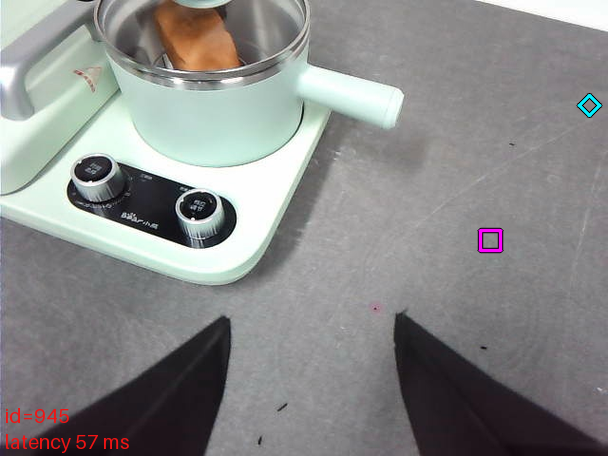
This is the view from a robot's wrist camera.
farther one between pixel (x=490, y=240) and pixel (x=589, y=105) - pixel (x=589, y=105)
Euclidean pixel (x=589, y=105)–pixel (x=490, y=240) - 10.5 inches
